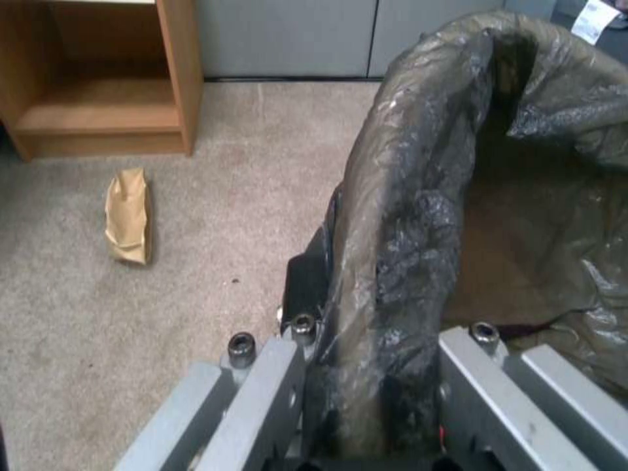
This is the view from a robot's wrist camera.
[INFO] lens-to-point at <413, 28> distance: 1.101 metres.
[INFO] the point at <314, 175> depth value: 0.890 metres.
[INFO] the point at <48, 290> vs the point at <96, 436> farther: The point at <48, 290>.
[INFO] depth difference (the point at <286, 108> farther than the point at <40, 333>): 0.485 metres.
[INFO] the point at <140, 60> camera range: 1.018 metres.
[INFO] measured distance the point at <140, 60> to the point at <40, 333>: 0.704 metres.
